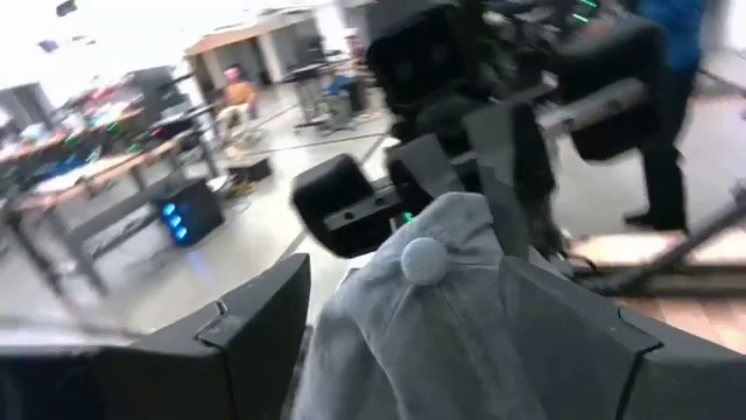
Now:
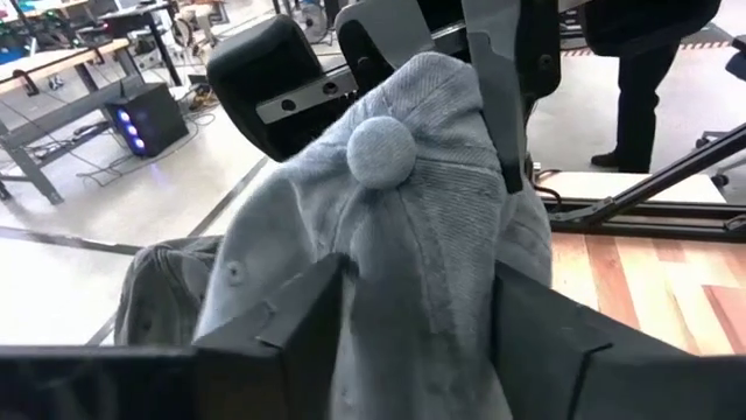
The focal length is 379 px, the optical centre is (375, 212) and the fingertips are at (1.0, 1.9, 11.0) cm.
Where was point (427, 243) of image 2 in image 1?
[464, 320]
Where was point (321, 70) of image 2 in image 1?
[372, 189]
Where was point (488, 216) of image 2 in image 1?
[505, 298]
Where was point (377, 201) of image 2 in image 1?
[424, 294]
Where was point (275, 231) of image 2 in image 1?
[347, 326]
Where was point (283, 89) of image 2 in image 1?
[345, 204]
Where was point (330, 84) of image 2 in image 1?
[380, 199]
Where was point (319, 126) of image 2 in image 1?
[374, 234]
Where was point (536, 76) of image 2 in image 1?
[534, 183]
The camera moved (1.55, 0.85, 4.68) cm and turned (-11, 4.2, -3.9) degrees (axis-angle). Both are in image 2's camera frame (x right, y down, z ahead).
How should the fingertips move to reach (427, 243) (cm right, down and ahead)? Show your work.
Match in image 1: (464, 320)
Lens distortion: small
Without the rotation = (464, 320) rotated by (11, -4.2, 3.9) degrees = (428, 248)
Disparity in y = 248 − 243 = 5 px, too small to triangulate
Estimated depth ≈ 9.1 cm
Right of the camera = (x − centre x) × depth / focal length = (427 − 375) × 9.1 / 379 = 1.2 cm
Down from the camera = (y − centre y) × depth / focal length = (243 − 212) × 9.1 / 379 = 0.7 cm
From the fingertips = (right, down, depth) − fingertips = (1.2, 0.7, 9.1) − (1.0, 1.9, 11.0) = (0.2, -1.2, -1.9) cm
Would the fingertips close on that exact spot? maybe
